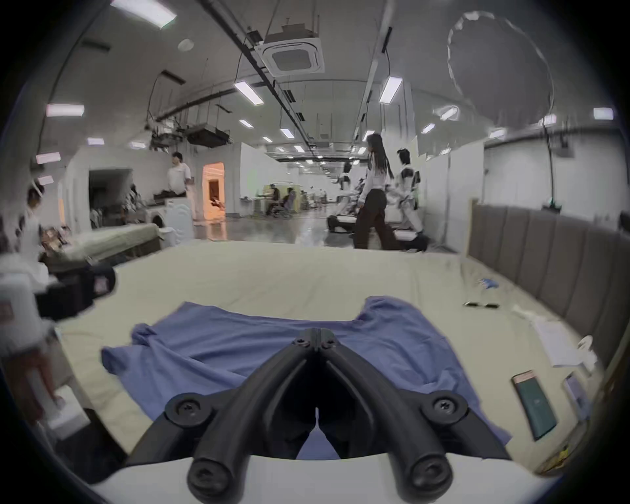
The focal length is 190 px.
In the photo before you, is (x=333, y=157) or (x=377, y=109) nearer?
(x=377, y=109)

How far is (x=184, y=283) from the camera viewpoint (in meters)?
0.562

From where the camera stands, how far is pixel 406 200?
2.309 meters

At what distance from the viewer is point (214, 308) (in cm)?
43.3

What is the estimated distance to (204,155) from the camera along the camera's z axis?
6.416 m

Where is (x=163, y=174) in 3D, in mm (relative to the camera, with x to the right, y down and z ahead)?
(-5966, -3098, 5367)

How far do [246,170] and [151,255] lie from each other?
23.052 feet

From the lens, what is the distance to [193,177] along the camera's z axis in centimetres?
647.6

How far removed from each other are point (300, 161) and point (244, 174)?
2.435 metres

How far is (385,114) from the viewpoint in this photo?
4.787 meters

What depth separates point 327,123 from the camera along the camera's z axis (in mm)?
7156

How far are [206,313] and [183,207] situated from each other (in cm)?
278.9

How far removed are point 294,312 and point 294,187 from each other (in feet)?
25.611

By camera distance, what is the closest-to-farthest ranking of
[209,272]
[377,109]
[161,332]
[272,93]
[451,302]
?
1. [161,332]
2. [451,302]
3. [209,272]
4. [272,93]
5. [377,109]

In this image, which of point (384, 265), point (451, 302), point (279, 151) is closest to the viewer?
point (451, 302)

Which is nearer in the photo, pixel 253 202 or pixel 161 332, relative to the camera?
pixel 161 332

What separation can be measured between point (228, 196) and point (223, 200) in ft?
1.021

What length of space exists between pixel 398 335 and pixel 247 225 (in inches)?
214.15

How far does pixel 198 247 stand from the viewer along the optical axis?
1.059 meters

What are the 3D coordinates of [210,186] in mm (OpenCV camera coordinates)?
(-4444, -2807, 6851)

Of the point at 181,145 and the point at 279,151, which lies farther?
the point at 279,151

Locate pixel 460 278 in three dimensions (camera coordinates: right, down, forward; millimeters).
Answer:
(606, 109, 618)

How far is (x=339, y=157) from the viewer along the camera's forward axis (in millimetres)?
7609
